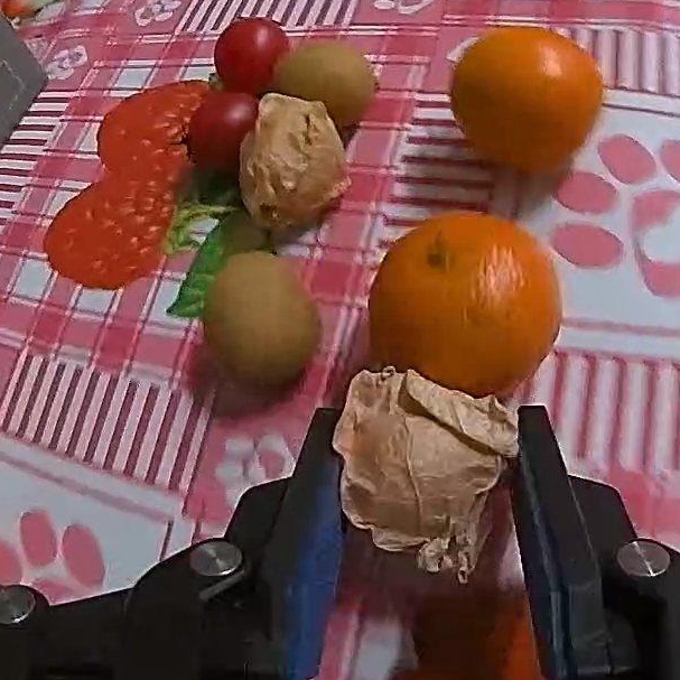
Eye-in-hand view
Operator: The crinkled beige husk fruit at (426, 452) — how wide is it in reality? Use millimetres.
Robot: approx. 26 millimetres
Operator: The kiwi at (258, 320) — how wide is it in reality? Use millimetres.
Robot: approx. 25 millimetres
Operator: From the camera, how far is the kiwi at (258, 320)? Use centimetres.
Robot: approx. 13.4 centimetres
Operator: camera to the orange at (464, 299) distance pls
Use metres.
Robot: approx. 0.119 metres
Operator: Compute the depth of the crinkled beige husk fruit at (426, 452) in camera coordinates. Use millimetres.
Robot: approx. 101 millimetres
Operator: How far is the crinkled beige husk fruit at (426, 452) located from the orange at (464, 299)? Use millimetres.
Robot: approx. 29 millimetres
